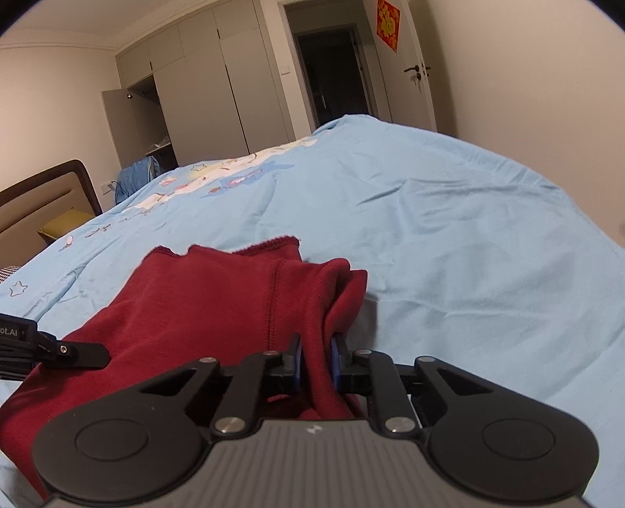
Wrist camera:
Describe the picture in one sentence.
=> A black and grey gripper holds a red cloth over a bed with a light blue cover, with part of another black gripper at the left and wardrobes and an open door in the background.
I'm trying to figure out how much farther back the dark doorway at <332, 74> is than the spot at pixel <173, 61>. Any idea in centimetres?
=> 139 centimeters
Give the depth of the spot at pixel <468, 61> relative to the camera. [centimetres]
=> 143 centimeters
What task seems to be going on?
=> Grippers seem to be handling or folding a piece of red cloth.
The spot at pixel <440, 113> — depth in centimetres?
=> 219 centimeters
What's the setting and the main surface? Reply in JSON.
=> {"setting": "bedroom", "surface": "bed with a light blue cover"}
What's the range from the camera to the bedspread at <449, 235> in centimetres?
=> 24 centimeters
